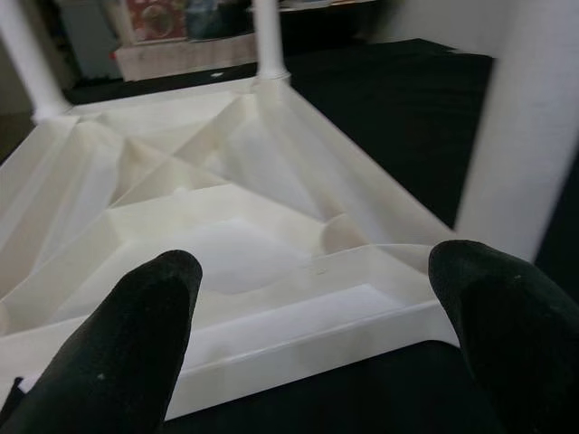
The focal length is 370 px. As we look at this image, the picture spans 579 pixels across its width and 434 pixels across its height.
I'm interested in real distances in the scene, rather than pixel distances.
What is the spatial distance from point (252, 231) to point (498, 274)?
0.238 m

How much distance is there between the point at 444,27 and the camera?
82.0 cm

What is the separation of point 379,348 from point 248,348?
0.228 feet

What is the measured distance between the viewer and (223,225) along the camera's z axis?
12.40 inches

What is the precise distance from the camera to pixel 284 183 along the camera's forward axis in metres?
0.366

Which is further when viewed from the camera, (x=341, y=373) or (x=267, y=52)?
(x=267, y=52)

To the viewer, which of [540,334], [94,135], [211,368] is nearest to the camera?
[540,334]

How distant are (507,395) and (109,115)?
575mm

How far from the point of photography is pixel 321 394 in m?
0.187

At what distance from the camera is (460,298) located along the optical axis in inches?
3.35

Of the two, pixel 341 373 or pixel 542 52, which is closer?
pixel 542 52

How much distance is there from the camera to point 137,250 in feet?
0.980

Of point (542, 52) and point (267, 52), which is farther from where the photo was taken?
point (267, 52)

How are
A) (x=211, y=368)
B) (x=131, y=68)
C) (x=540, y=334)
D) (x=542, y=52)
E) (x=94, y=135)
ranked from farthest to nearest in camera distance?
(x=131, y=68) → (x=94, y=135) → (x=211, y=368) → (x=542, y=52) → (x=540, y=334)

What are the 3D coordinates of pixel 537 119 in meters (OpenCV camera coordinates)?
(0.090, -0.036, 0.136)

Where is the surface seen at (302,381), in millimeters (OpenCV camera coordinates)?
(4, 88, 195)

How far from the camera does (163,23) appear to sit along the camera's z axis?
44.35 inches

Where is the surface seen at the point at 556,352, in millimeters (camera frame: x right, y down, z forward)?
(43, 23, 61)

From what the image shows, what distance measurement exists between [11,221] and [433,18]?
898 mm

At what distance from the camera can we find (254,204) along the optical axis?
0.302 meters

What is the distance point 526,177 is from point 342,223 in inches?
4.94

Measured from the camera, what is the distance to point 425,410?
0.173m

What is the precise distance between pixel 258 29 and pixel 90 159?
31.1 cm
